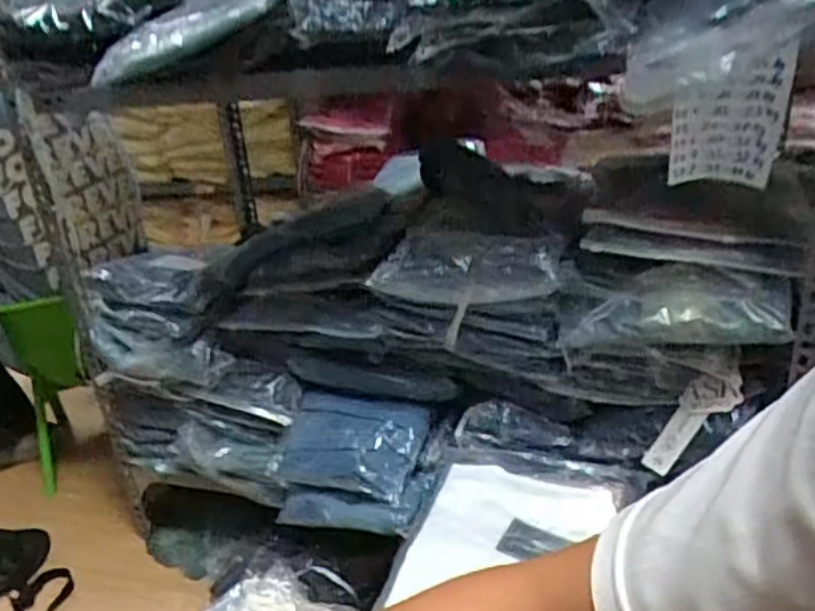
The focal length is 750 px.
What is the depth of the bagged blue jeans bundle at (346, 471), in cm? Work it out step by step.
Edges: (277, 466), (424, 486)
Physical size ≈ 20.8 cm
Apparent size = √((424 - 277)² + (486 - 466)²) = 148 px
Distance from the camera = focal length × physical size / apparent size = 750 × 20.8 / 148 = 105.4 cm
